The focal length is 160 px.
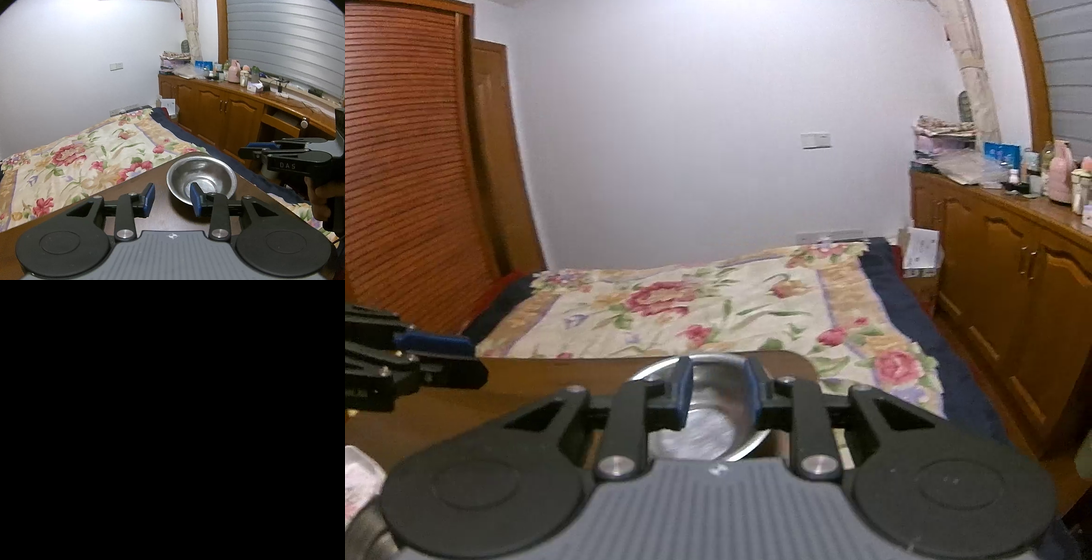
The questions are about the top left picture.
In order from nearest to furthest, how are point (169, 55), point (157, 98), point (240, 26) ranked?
1. point (240, 26)
2. point (169, 55)
3. point (157, 98)

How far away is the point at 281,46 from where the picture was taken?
1019 millimetres

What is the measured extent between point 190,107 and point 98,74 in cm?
117.5

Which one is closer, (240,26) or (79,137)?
(79,137)

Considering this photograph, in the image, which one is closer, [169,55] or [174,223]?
[174,223]

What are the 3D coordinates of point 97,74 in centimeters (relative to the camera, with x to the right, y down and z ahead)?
(-92.5, -90.7, 160.5)

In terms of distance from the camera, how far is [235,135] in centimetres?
136.0

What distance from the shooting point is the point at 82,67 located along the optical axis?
57.36 inches

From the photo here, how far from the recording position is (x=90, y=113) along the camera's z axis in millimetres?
1772

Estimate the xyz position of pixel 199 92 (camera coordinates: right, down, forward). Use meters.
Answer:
(0.251, -0.589, 1.549)

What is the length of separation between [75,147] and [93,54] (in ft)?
4.046

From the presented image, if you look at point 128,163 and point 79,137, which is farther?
point 79,137

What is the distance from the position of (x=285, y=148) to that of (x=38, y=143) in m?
2.256

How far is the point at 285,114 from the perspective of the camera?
1.047 metres

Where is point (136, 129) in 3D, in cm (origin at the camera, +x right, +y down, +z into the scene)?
(-27.7, -14.3, 112.2)

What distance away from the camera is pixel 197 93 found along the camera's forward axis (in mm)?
1577

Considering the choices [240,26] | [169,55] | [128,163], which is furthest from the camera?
[169,55]

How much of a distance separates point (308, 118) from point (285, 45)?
1112 millimetres

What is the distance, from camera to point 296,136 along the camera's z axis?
87.4 centimetres

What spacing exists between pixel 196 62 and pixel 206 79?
1.322ft

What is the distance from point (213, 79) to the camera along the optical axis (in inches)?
61.01

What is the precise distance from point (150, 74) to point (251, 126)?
1514 mm

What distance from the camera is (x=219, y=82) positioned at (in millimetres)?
1443
